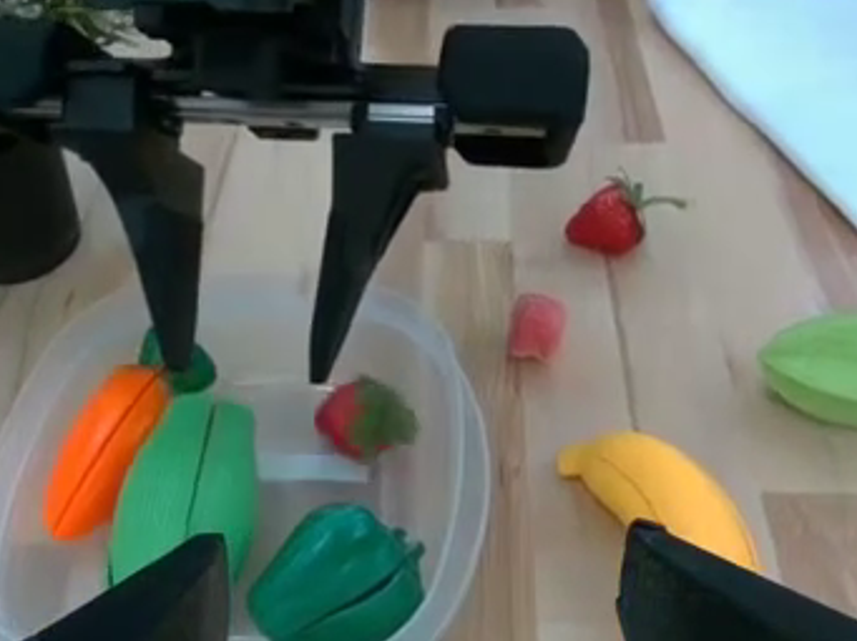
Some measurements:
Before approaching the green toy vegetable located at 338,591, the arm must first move 1.2 cm to the left and 8.0 cm down.
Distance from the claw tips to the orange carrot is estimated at 21.7 cm.
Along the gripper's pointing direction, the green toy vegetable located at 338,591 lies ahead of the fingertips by 12.3 cm.
